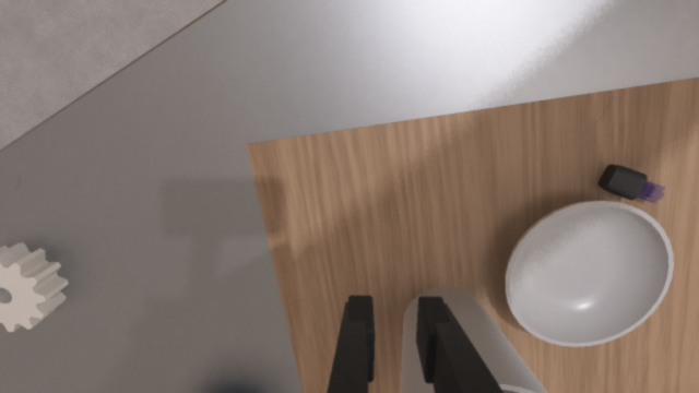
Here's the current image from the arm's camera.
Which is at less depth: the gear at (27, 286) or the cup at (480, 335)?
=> The cup, it seems.
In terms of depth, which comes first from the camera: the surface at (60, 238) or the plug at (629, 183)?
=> The closer one is the plug at (629, 183).
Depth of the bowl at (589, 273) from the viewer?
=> Roughly 28.7 cm.
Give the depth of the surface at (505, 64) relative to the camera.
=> Looks like 25.2 cm.
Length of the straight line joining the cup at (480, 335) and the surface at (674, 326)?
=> Around 18.1 cm, point to point.
